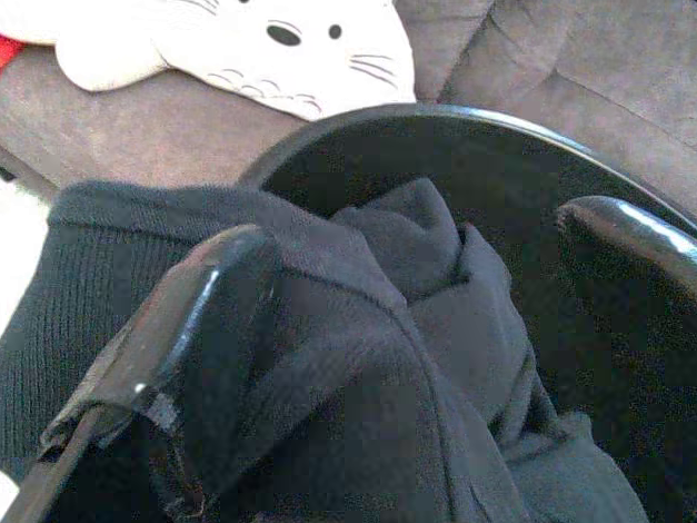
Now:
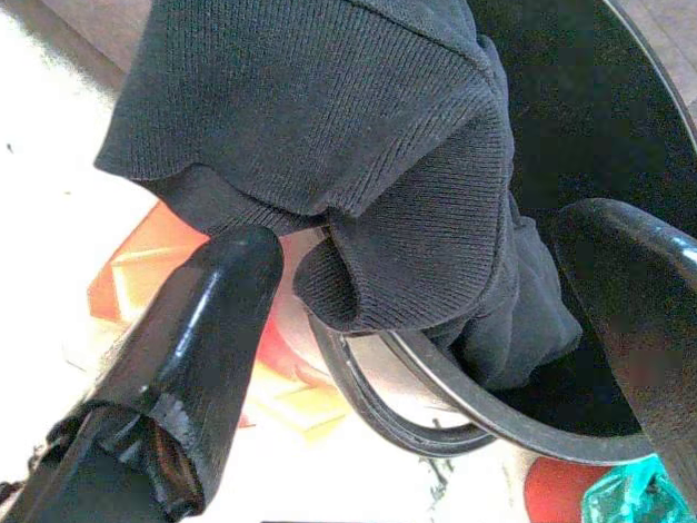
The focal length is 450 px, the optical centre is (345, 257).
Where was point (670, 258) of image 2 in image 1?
on the gripper
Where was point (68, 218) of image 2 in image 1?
hidden
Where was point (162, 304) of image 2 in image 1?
on the gripper
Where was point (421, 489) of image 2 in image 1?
out of view
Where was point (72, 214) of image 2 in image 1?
hidden
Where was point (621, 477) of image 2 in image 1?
out of view
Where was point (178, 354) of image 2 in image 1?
on the gripper
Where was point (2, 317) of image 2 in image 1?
out of view
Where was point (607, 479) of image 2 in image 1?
out of view
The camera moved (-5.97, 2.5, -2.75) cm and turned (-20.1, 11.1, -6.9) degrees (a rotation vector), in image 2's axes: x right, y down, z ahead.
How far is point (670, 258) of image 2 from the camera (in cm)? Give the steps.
Match in image 1: it moves with the camera, so can't triangulate
Estimated depth ≈ 7.0 cm
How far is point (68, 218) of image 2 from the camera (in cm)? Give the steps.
Match in image 1: hidden, so can't triangulate
Estimated depth ≈ 74.8 cm
